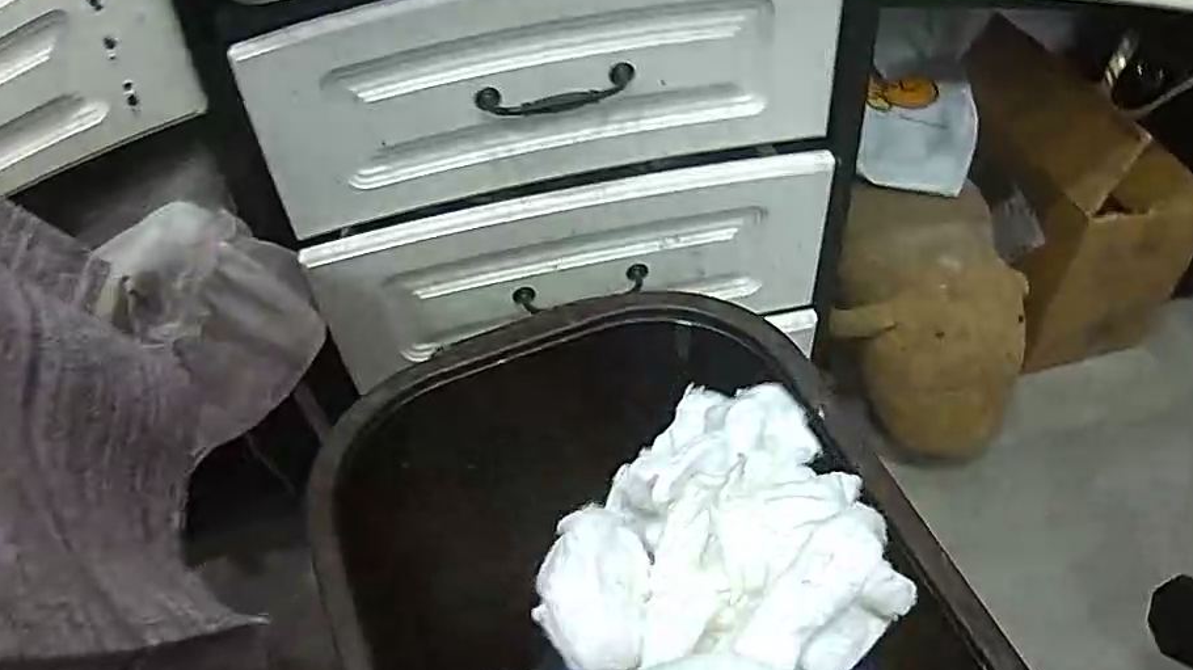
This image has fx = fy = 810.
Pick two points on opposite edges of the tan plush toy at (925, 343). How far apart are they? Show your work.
Real span ≈ 29.4 cm
Opposite edges: (922, 454), (931, 195)
Apparent span = √((931 - 922)² + (454 - 195)²) = 259 px
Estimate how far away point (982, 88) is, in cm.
93.0
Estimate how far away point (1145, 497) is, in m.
0.931
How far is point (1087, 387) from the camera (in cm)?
103.4
